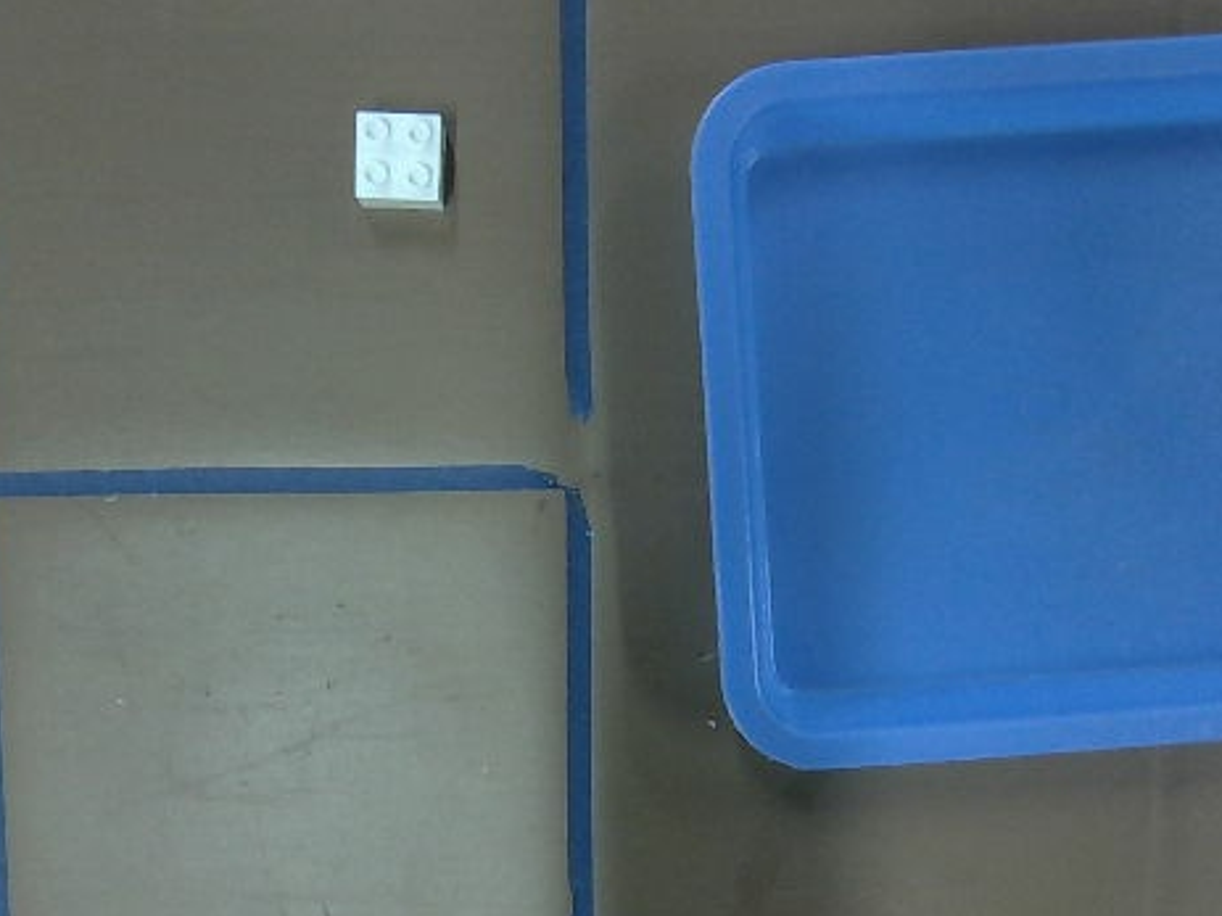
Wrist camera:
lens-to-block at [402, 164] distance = 47.3 centimeters
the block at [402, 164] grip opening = 3.7 centimeters
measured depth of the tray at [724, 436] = 46.1 centimeters
